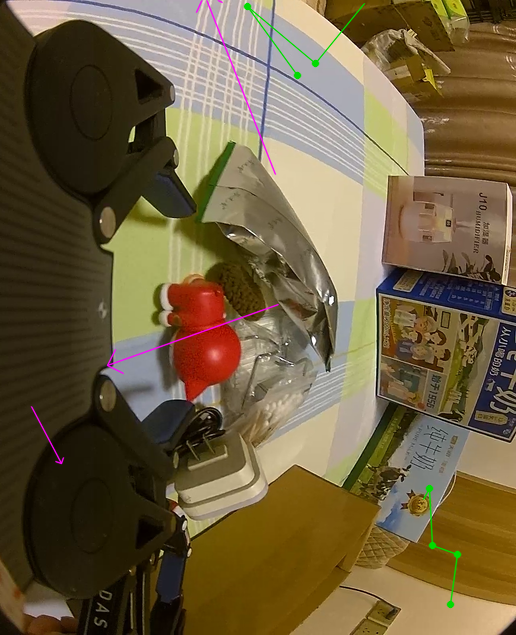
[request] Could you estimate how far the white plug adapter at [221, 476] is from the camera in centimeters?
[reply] Roughly 16.8 centimeters.
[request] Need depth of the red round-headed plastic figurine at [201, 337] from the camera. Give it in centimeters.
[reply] Estimated at 16.9 centimeters.
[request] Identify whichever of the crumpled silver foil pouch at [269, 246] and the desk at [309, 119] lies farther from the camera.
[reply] The desk is the more distant one.
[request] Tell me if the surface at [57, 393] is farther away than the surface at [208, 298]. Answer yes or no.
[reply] No
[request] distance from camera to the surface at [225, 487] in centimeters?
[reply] Somewhere near 16.7 centimeters.
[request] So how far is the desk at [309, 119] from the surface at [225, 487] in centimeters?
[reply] roughly 31.6 centimeters
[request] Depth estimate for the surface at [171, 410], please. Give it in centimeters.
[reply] It's 12.6 centimeters away.
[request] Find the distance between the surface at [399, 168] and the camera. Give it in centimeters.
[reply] It's about 40.6 centimeters away.
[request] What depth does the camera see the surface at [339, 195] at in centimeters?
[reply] 29.9 centimeters.
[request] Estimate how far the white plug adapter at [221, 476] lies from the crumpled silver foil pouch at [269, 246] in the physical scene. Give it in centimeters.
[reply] My estimate is 14.9 centimeters.
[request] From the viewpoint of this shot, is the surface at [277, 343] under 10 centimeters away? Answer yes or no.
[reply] No
